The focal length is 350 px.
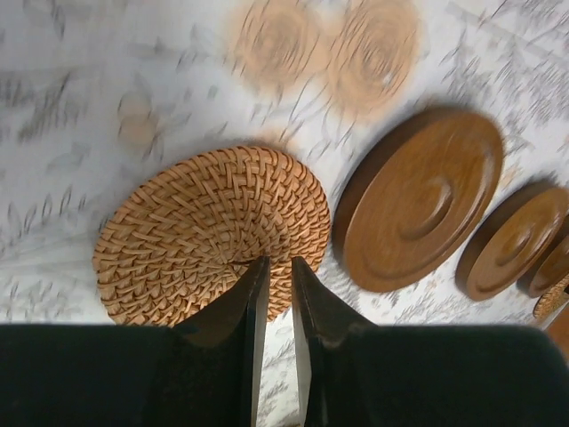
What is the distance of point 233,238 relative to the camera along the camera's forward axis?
5.29 inches

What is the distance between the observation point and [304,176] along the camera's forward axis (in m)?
0.14

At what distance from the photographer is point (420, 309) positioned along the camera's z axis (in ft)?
0.88

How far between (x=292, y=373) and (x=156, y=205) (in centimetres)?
16.1

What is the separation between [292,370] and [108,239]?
15.6 cm

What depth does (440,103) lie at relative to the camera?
0.16 meters

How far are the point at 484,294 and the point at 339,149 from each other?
0.22 m

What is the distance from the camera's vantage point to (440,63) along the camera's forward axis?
147 millimetres

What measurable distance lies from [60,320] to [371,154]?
5.53 inches

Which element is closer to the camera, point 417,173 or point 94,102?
point 94,102

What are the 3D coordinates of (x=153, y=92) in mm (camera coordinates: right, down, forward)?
(-39, -37, 101)

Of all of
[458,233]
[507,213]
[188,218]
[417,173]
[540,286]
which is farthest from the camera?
[540,286]

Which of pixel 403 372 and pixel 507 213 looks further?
pixel 507 213

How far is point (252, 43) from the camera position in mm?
106

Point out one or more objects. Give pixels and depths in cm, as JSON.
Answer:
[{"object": "wooden disc", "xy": [423, 200], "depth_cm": 18.0}]

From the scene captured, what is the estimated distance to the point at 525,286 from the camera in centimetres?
33.3

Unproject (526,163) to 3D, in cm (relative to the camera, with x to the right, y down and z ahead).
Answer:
(15.9, -3.6, 22.6)

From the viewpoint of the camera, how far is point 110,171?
10.7cm
